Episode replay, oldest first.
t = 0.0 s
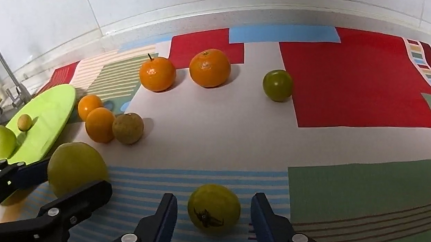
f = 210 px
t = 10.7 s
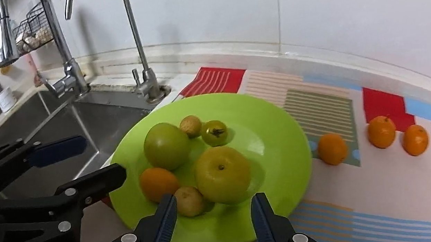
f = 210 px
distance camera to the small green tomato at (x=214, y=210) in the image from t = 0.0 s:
106 millimeters
